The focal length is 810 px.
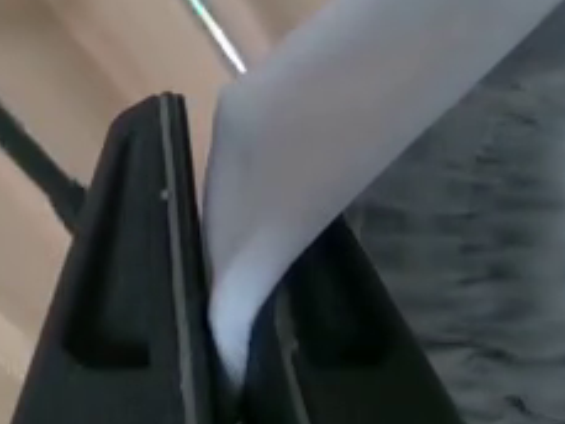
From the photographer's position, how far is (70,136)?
780 millimetres

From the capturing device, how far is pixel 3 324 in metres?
0.887

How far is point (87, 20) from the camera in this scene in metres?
0.679

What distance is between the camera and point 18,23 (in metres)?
0.667

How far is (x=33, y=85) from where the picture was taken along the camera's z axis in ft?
2.343

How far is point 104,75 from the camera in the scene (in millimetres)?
728

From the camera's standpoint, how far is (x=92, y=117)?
771mm
